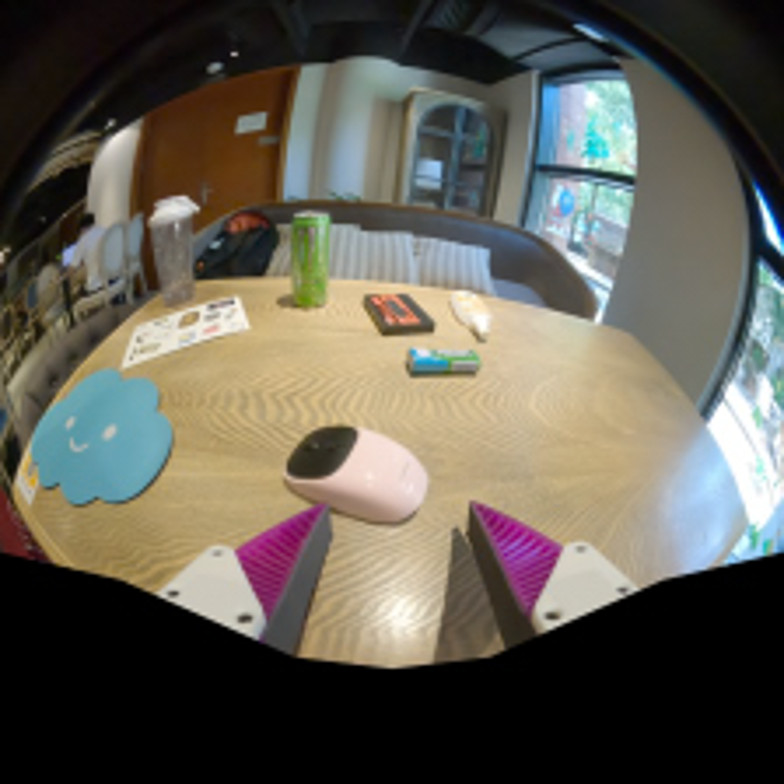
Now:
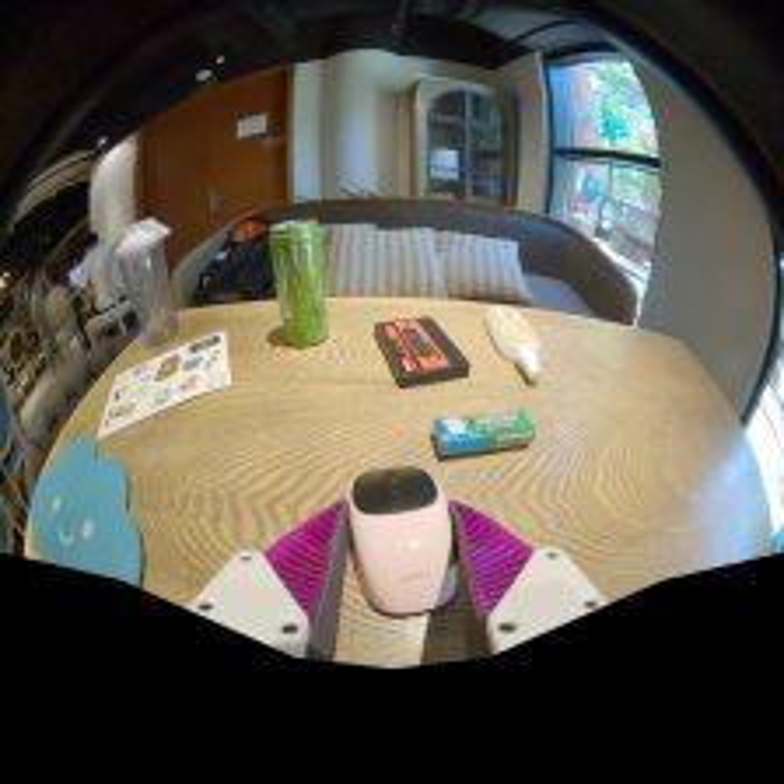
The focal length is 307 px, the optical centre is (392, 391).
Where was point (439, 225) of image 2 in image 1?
[418, 230]
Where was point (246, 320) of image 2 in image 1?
[256, 289]
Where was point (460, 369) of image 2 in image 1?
[427, 325]
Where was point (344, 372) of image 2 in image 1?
[340, 325]
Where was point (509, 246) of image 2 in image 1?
[480, 253]
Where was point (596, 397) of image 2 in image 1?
[535, 354]
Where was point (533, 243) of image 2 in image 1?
[503, 251]
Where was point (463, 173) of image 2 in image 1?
[446, 183]
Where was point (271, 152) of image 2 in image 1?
[266, 150]
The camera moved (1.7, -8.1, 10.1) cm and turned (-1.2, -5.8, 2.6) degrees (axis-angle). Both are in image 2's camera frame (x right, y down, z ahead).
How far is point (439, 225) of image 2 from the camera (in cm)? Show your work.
Match in image 1: (418, 230)
Lens distortion: too large to triangulate
Depth ≈ 118.0 cm
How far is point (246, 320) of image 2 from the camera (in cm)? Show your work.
Match in image 1: (256, 289)
Lens distortion: too large to triangulate
Depth ≈ 43.6 cm
